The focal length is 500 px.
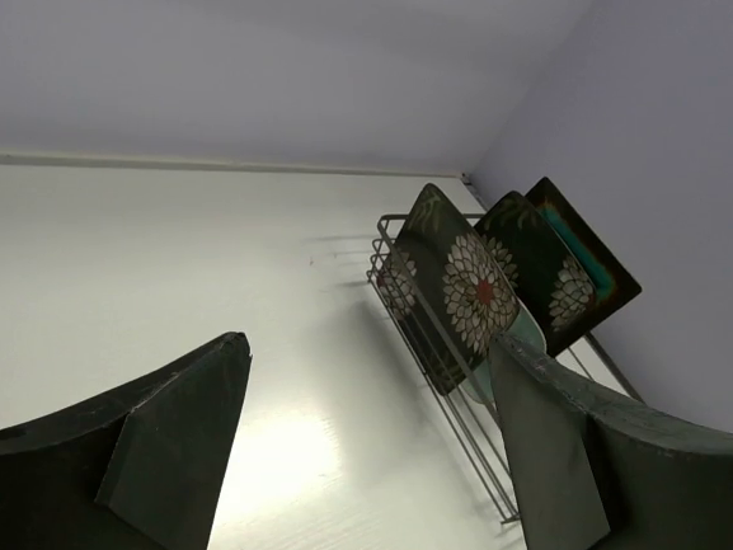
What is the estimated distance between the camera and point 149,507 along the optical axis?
0.089 metres

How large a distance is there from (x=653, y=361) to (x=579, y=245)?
0.339 metres

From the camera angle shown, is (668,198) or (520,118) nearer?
(668,198)

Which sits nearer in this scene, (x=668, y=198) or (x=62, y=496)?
(x=62, y=496)

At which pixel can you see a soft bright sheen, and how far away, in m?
(287, 451), 0.503 m

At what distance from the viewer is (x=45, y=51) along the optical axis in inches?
21.96

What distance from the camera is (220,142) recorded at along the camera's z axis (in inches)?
29.88

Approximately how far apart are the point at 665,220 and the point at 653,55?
10.46 inches

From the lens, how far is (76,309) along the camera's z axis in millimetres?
513

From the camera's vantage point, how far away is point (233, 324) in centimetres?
57.5

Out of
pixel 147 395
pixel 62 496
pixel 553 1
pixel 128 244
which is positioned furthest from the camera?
pixel 553 1

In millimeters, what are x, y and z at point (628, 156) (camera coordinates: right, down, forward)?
(446, -202, 830)

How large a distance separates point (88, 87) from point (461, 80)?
582 millimetres

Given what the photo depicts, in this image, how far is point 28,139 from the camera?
0.629 metres

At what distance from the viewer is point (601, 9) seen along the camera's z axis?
2.760 feet

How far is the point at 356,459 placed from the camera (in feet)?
1.733

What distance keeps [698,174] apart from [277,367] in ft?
2.263

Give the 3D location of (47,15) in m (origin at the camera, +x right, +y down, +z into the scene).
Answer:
(-0.332, -0.270, 0.533)
